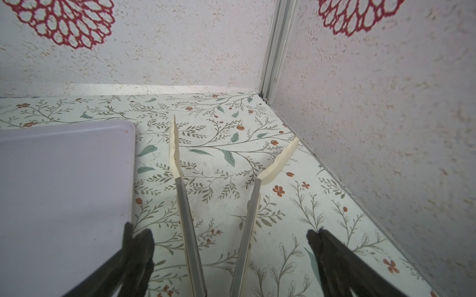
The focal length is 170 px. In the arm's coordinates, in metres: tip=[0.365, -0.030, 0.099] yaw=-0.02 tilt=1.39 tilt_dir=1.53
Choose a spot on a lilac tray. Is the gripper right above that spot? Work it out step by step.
Lilac tray: at (67, 166)
Where the gripper would land: (227, 290)
Offset right in the image ≈ -0.217 m
Offset up in the image ≈ 0.119 m
Image right, in the arm's axes = (cos(yaw), sin(yaw)) = (cos(-0.02), sin(-0.02)) = (1.000, -0.020)
Image up, in the arm's axes = (-sin(yaw), cos(yaw)) = (0.020, 1.000)
Move = offset right × image right + offset up × image up = -0.217 × (1.000, -0.020) + 0.119 × (0.020, 1.000) = (-0.215, 0.123) m
Target = tip + move = (0.365, -0.030) + (-0.215, 0.123) = (0.150, 0.093) m
Distance to move = √((-0.215)² + 0.123²) = 0.248 m
Lined up (within 0.02 m)? 0.248 ≥ 0.02, so no
